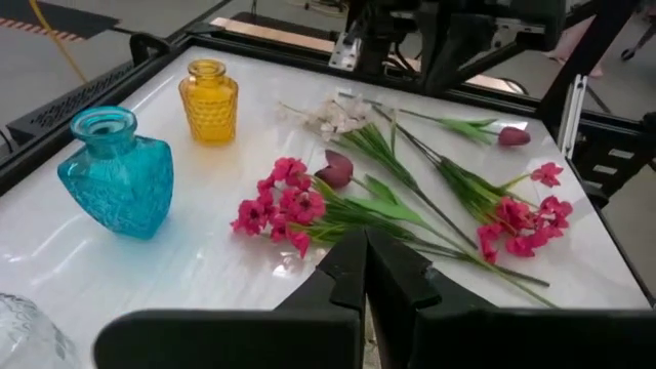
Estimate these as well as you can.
- How far apart sideways are the gripper tips and the yellow vase located at (208, 88), and in what direction, in m? Return JSON. Use signs: + is right.
- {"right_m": -0.169}
- By how much, and which way, is the turquoise vase located at (117, 173) off to the side of the gripper, in m? Return JSON. Count right as positive.
- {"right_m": -0.191}
- Along the direction of approach, how far does the turquoise vase located at (117, 173) lie ahead of the tips, in m? Return JSON.
- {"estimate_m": 0.169}
- What's the depth of the yellow vase located at (208, 88) in this frame, in m? Return JSON.
- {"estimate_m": 0.426}
- How much higher or lower than the tool line is the yellow vase located at (208, 88), as seen by the wrist camera, in m? Return JSON. Positive means up.
- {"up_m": 0.030}
